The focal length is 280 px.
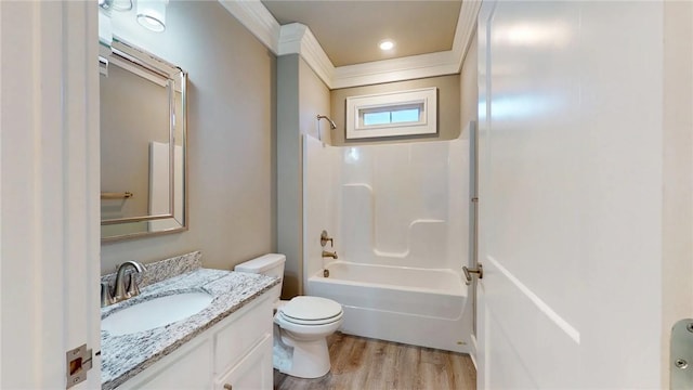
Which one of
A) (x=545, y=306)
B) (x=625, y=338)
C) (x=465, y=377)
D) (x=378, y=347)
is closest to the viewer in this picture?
(x=625, y=338)

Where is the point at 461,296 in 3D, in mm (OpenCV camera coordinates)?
(868, 762, 2119)

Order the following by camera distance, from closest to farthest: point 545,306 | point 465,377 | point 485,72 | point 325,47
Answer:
point 545,306 < point 485,72 < point 465,377 < point 325,47

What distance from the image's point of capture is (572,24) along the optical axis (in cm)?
50

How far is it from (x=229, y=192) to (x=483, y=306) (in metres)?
1.58

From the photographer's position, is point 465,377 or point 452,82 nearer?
point 465,377

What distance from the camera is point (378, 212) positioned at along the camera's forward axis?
3055mm

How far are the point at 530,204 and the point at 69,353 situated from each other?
0.91 m

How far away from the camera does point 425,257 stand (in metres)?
2.87

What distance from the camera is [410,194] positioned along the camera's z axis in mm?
2936

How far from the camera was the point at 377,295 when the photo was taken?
2311mm

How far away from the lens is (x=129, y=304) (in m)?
1.10

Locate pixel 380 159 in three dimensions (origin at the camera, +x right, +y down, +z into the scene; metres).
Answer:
(0.37, -0.38, 3.04)

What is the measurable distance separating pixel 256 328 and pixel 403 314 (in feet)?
4.48

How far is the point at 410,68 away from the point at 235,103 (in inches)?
72.4

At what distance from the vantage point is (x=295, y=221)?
2393 millimetres

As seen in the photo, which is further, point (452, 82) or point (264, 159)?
point (452, 82)

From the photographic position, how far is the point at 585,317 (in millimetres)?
459

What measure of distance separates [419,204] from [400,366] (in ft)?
4.92

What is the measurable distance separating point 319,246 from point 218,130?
1428 mm

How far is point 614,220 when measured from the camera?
39 centimetres

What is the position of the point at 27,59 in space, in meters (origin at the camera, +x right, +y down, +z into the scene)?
(-0.43, -0.18, 0.38)

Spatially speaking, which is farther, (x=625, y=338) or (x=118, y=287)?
(x=118, y=287)
